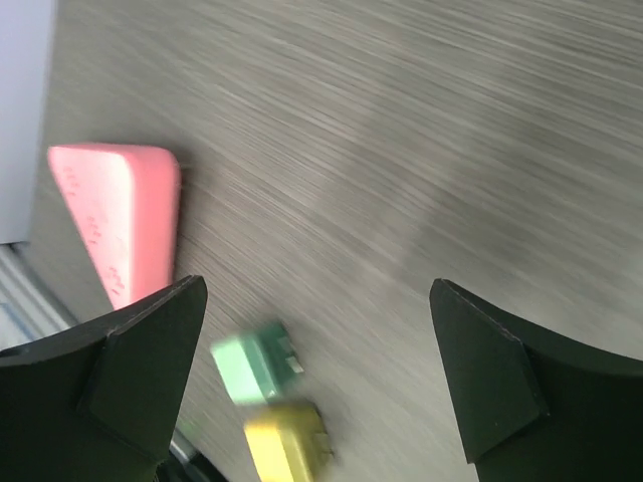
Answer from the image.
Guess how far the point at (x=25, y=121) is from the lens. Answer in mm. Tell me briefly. 362 millimeters from the camera.
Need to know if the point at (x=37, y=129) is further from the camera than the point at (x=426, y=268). Yes
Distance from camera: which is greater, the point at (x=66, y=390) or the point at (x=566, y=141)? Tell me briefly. The point at (x=566, y=141) is further away.
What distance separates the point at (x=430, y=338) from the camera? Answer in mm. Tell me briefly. Somewhere near 203 millimeters.
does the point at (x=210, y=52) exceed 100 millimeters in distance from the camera Yes
